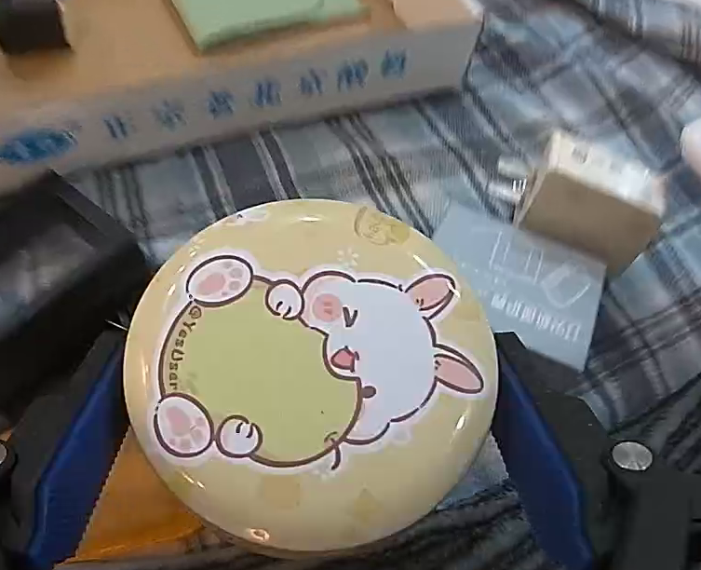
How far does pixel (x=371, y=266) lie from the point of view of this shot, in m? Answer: around 0.108 m
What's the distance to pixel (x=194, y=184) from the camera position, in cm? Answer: around 21.5 cm
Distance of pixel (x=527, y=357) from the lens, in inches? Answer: around 4.2 in
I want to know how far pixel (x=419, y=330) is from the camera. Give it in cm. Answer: around 10.3 cm
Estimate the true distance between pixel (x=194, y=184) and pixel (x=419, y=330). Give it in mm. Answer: around 142 mm
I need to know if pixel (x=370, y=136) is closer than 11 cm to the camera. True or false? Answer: false
